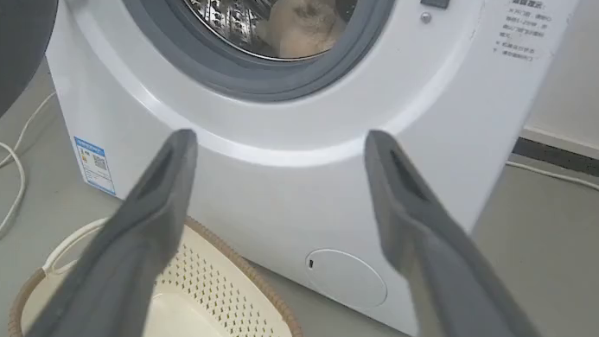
Looking at pixel (26, 33) and pixel (118, 36), what sits nearer the lens is pixel (26, 33).
The photo places pixel (592, 249) at a depth of 0.794 meters.
Along the camera's viewing axis, pixel (453, 177) is 0.424 meters out.
Seen from the camera, pixel (58, 321) lies at a depth of 0.063 meters.
The estimated depth of pixel (11, 54) from the camera is 0.453 meters.
In camera coordinates, pixel (360, 113) has a depth of 0.445 meters.
